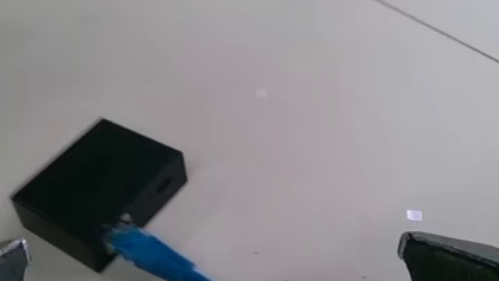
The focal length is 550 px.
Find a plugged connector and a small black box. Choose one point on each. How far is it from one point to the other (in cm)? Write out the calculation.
Plugged connector: at (130, 241), depth: about 19.2 cm
Small black box: at (115, 172), depth: about 21.1 cm
Difference in the image plane: about 2.7 cm
Depth difference = 21.1 - 19.2 = 1.9 cm
Straight-line distance = sqrt(difference in the image plane^2 + depth difference^2) = sqrt(2.7^2 + 1.9^2) = 3.3 cm
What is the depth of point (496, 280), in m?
0.074
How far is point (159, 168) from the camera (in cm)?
20.8
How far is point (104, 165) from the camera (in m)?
0.215
